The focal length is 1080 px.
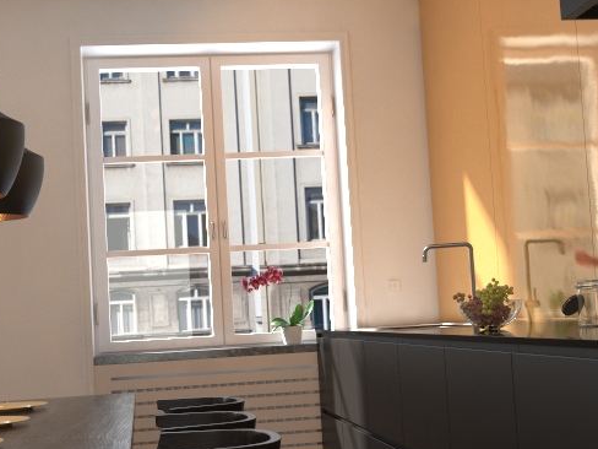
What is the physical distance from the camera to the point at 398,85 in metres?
6.12

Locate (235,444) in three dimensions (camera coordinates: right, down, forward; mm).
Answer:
(-174, 605, 2977)

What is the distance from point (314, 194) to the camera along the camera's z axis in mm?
54443

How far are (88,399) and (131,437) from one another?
5.34ft

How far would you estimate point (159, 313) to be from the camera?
55.9 metres

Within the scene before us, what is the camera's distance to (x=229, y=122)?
57.3 meters

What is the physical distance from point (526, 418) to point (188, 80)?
183ft

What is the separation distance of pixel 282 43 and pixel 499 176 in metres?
1.71

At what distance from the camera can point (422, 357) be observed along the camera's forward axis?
368 cm

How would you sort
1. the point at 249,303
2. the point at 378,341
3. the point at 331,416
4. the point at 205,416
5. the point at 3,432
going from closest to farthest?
1. the point at 3,432
2. the point at 205,416
3. the point at 378,341
4. the point at 331,416
5. the point at 249,303

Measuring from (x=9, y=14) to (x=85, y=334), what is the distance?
177 cm

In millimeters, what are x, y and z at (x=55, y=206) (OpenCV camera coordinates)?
(-1301, -95, 5789)

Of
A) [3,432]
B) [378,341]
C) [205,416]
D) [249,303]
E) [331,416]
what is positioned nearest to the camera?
[3,432]

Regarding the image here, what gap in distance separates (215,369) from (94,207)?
113 centimetres

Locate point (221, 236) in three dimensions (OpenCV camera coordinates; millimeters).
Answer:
(-441, 66, 6136)

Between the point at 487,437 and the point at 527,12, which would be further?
the point at 527,12

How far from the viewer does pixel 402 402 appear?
399cm

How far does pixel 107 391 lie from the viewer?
5734 millimetres

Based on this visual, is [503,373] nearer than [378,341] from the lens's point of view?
Yes

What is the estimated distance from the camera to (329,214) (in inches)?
245

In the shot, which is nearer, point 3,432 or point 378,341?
point 3,432

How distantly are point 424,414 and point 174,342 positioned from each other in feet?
8.58

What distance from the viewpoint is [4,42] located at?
583 cm
